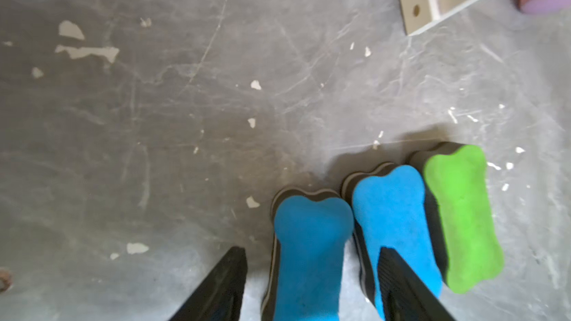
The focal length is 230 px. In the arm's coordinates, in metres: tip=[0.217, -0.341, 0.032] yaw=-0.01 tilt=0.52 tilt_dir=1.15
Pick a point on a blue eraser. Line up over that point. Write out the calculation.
Blue eraser: pixel (312, 216)
Going straight down, the gripper lands at: (304, 250)
Error right in the picture ≈ 0.004 m
Error up in the picture ≈ 0.014 m
Picture right, in the arm's axes = (cos(yaw), sin(yaw)) = (cos(-0.01), sin(-0.01)) = (1.000, -0.010)
Picture up, in the arm's axes = (-sin(yaw), cos(yaw)) = (0.010, 1.000)
Move = error right · picture right + error up · picture up = 0.004 · (1.000, -0.010) + 0.014 · (0.010, 1.000) = (0.004, 0.014) m
Target = tip + move = (0.217, -0.341) + (0.004, 0.014) = (0.221, -0.327) m
Distance to move = √(0.004² + 0.014²) = 0.015 m
Lined up already (within 0.02 m)? 0.015 < 0.02, so yes
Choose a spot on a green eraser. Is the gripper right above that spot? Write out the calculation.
Green eraser: pixel (461, 213)
Going straight down, the gripper lands at: (304, 250)
Error right in the picture ≈ 0.084 m
Error up in the picture ≈ 0.010 m
Picture right, in the arm's axes = (cos(yaw), sin(yaw)) = (cos(-0.01), sin(-0.01)) = (1.000, -0.010)
Picture up, in the arm's axes = (-sin(yaw), cos(yaw)) = (0.010, 1.000)
Move = error right · picture right + error up · picture up = 0.084 · (1.000, -0.010) + 0.010 · (0.010, 1.000) = (0.084, 0.009) m
Target = tip + move = (0.217, -0.341) + (0.084, 0.009) = (0.301, -0.332) m
Distance to move = √(0.084² + 0.009²) = 0.084 m
Lined up (within 0.02 m)? 0.084 ≥ 0.02, so no
